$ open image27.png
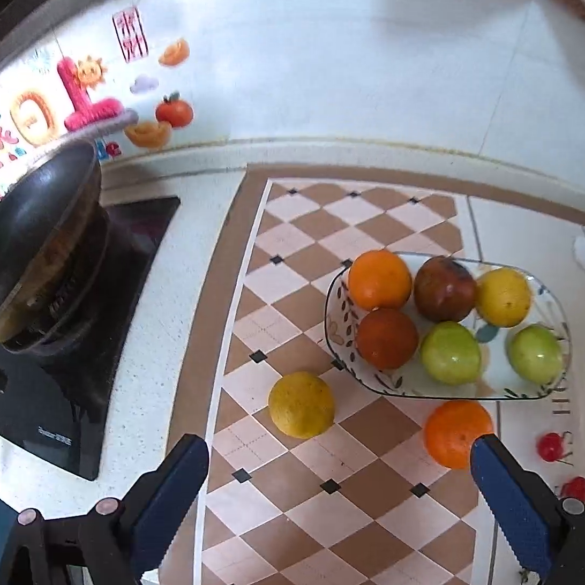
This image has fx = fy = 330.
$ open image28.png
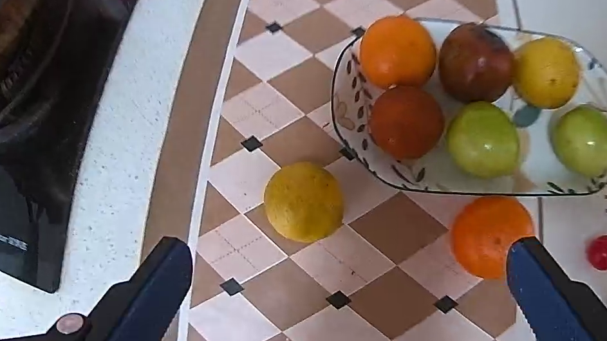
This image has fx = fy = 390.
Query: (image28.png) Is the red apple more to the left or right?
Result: Right
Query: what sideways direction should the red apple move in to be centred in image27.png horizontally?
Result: Left
